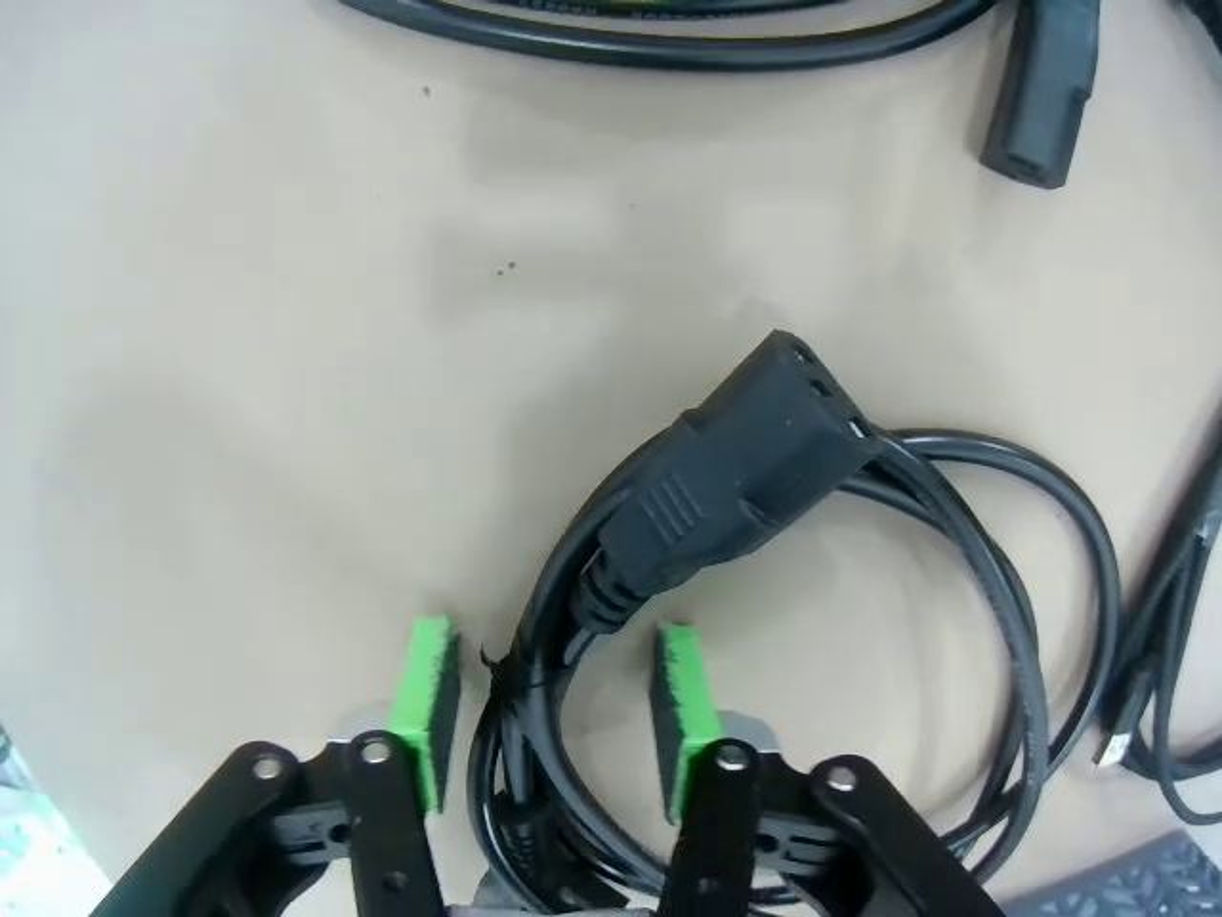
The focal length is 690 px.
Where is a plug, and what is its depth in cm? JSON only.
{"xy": [778, 434], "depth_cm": 9.5}
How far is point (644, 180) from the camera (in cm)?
11.8
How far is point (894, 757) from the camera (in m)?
0.167
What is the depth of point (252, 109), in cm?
11.1
